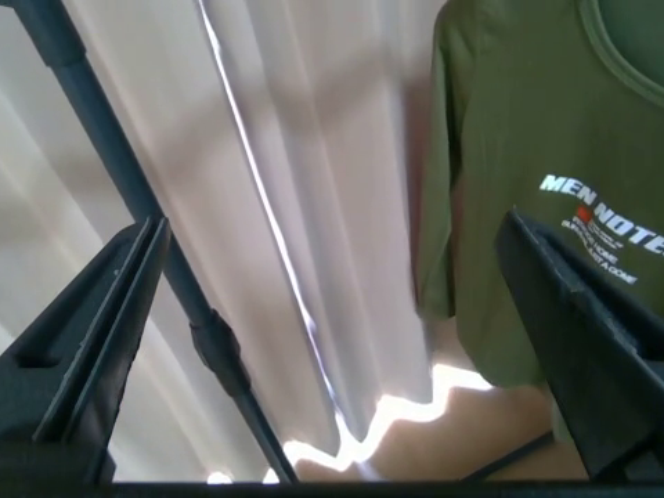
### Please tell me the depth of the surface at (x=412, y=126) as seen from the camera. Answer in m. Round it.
0.56 metres.

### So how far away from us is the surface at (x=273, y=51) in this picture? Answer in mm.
455 millimetres.

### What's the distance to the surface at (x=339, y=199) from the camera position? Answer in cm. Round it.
59 centimetres.

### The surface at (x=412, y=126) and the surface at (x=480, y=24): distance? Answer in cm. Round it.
17 centimetres.

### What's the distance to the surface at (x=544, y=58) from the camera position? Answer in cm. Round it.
40 centimetres.

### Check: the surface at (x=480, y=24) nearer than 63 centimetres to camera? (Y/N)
Y.

